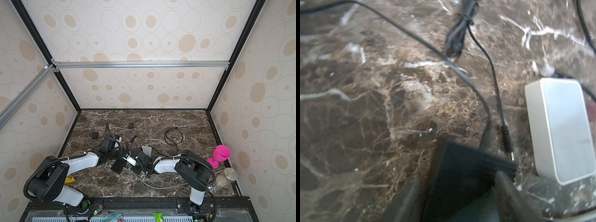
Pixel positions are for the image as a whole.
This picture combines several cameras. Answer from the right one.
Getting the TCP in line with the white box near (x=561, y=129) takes 112 mm to the right and 5 mm up.
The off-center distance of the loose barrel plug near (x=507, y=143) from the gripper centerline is 54 mm to the right.
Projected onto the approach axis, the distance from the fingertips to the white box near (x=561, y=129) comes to 51 mm.
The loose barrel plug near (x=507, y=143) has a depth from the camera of 138 mm.
